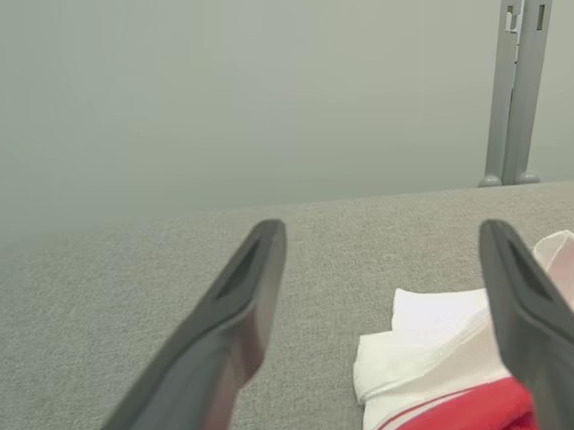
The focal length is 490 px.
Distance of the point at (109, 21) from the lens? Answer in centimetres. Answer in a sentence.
From where the picture was taken, the point at (109, 21) is about 65.6 cm away.

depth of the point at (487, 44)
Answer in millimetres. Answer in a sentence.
The range from the camera to the point at (487, 44) is 659 mm.

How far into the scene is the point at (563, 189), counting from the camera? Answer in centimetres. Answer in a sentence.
Measured from the camera, the point at (563, 189) is 43.0 cm away.

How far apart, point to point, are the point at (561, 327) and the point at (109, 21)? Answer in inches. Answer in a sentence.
From the point at (561, 327) to the point at (109, 21) it is 27.4 in.

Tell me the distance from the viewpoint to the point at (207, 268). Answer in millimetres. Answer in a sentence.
In camera coordinates, the point at (207, 268) has a depth of 375 mm.

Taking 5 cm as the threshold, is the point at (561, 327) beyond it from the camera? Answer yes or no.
yes

